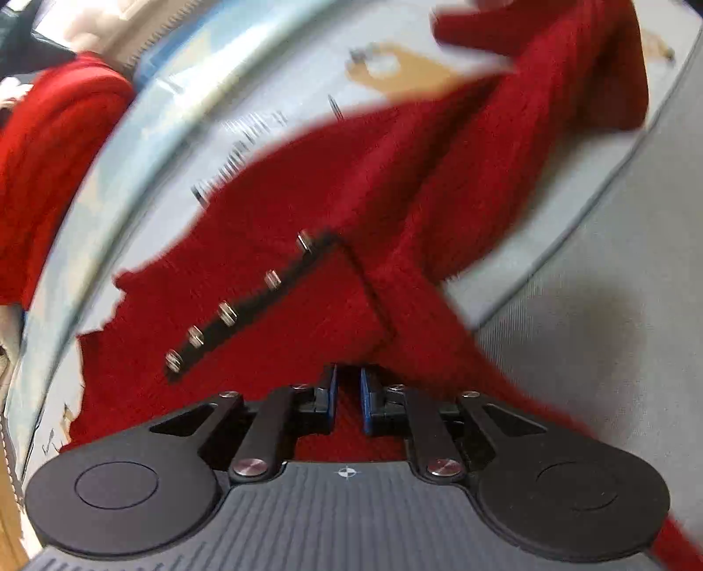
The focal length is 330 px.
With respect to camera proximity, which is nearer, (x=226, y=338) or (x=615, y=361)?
(x=615, y=361)

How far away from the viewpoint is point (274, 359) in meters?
0.17

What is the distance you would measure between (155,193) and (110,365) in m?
0.20

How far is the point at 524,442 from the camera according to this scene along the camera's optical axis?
2.39 inches

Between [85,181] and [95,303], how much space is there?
0.30 m

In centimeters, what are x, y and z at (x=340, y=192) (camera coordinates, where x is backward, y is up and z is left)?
(-17.2, 5.5, 0.5)

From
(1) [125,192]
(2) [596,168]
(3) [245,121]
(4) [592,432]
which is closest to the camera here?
(4) [592,432]

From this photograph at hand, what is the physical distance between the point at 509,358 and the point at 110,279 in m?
0.42

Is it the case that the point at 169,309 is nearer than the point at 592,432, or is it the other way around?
the point at 592,432

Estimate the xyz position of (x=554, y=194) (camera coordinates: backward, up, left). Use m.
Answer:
(-0.156, 0.058, -0.117)

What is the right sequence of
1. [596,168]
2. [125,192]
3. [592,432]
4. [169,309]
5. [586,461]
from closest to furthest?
[586,461] < [592,432] < [596,168] < [169,309] < [125,192]

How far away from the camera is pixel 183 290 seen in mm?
229

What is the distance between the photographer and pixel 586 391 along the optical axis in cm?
12.7

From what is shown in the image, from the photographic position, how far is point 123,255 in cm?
32.2

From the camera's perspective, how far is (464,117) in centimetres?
15.4

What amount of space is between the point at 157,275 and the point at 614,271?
322 millimetres

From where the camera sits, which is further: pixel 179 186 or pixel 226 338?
pixel 179 186

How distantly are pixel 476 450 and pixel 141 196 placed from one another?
1.384 ft

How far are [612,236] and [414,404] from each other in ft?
0.49

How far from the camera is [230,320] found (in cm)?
19.4

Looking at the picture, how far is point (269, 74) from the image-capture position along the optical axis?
11.61 inches

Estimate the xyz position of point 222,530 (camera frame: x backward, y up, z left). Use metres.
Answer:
(-0.039, -0.037, 0.020)

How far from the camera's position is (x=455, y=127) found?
6.07 inches
